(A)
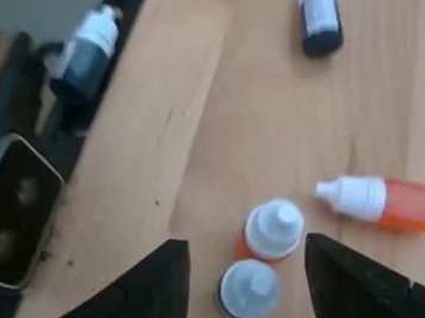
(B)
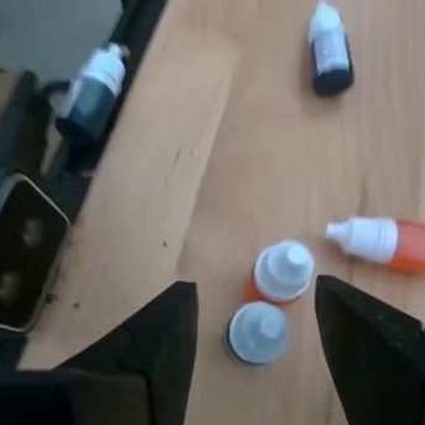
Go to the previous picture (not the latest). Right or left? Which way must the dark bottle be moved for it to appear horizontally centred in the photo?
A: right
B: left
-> A
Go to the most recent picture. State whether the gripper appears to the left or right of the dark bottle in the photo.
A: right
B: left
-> A
